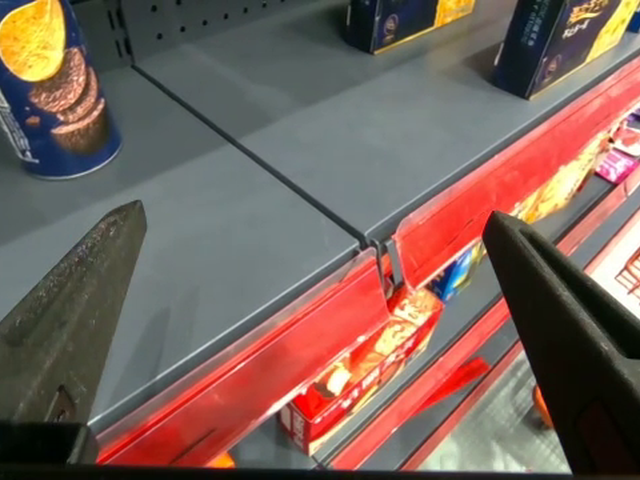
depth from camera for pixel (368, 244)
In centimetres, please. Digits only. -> 25
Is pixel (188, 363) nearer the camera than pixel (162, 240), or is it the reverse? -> pixel (188, 363)
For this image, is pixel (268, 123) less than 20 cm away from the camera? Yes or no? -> No
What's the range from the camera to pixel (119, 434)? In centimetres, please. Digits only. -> 17
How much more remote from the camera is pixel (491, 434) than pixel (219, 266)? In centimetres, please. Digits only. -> 85
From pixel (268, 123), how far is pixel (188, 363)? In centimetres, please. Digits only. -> 19
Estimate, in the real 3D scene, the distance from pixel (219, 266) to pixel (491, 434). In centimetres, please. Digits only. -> 107
